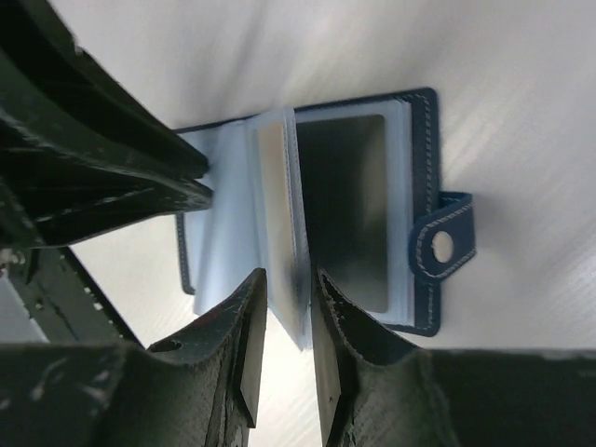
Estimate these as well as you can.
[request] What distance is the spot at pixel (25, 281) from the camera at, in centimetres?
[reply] I'd estimate 37.9 cm.
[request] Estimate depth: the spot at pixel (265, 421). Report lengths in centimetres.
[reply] The camera is 23.1 cm from the spot at pixel (265, 421).
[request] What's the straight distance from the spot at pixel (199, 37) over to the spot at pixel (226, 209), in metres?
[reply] I'd say 0.095 m.
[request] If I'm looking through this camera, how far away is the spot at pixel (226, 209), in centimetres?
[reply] Approximately 19.8 cm.
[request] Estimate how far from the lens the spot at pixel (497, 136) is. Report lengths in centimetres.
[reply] It's roughly 13.1 cm from the lens.
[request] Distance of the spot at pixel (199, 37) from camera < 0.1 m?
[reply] No.
